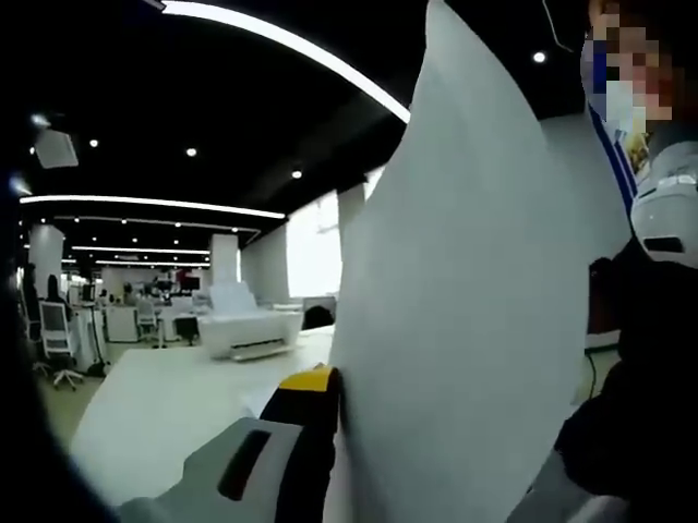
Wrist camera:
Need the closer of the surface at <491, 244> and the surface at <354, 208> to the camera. surface at <491, 244>
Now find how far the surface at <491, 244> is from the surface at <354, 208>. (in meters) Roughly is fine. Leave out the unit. 3.5
